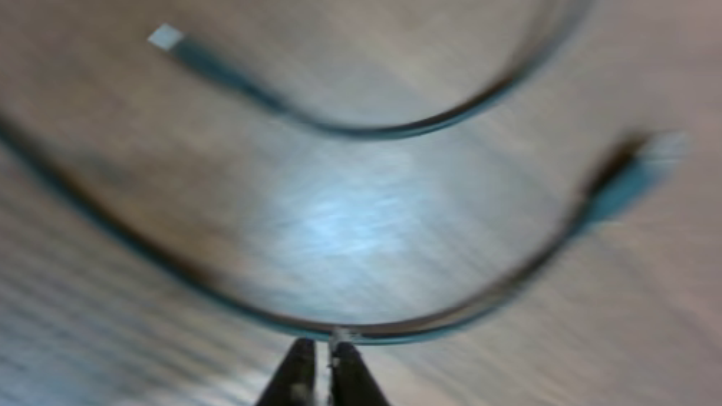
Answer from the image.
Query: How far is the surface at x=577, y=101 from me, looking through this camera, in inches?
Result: Approximately 7.3 in.
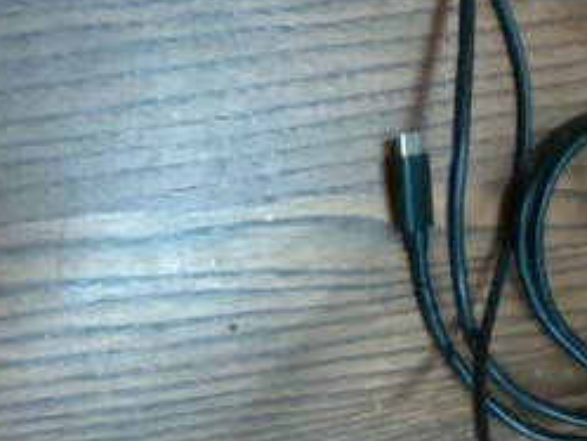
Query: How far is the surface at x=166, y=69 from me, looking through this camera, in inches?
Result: Approximately 8.4 in.
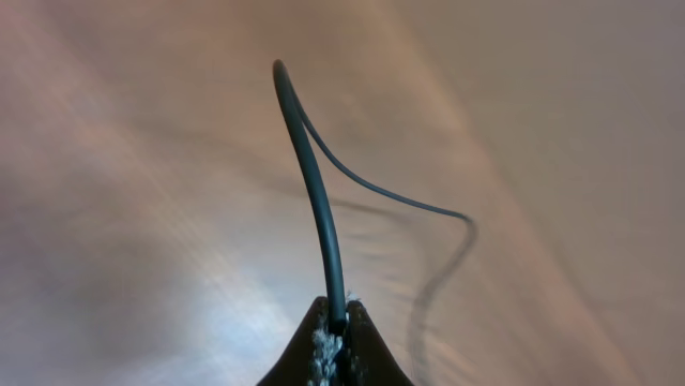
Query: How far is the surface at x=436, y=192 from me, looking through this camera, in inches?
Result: Approximately 17.6 in.
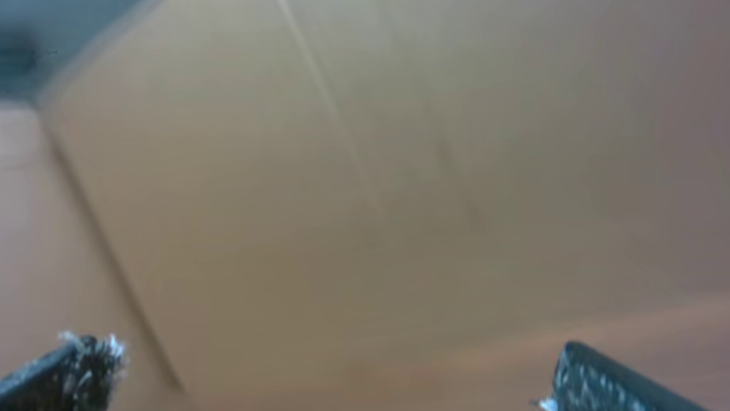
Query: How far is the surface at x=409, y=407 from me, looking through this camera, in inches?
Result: Approximately 24.4 in.
